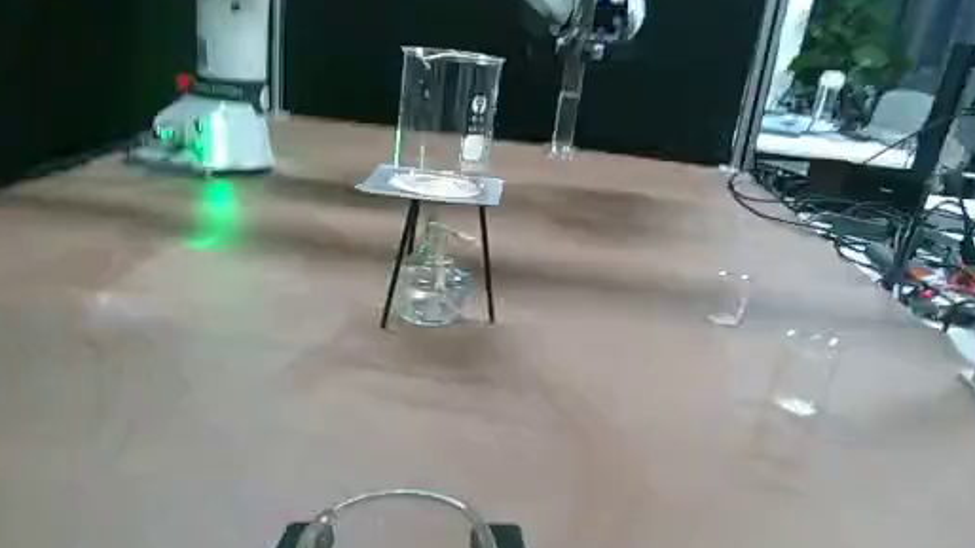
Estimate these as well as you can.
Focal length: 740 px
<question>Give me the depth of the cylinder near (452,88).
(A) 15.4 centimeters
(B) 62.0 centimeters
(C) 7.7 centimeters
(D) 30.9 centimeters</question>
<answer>(B)</answer>
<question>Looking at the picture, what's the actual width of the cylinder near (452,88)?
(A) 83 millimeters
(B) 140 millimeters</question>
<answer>(A)</answer>
